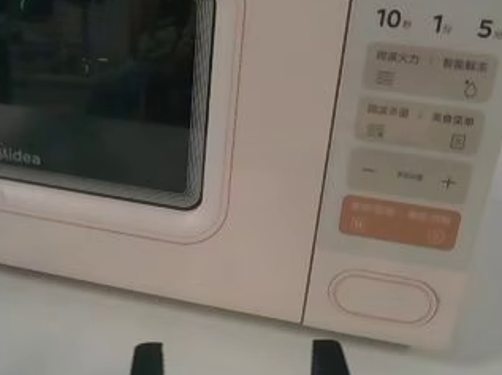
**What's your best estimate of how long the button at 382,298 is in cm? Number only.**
5.8

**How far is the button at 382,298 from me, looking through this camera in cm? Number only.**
33.7

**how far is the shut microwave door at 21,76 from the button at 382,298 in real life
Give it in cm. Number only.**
23.4

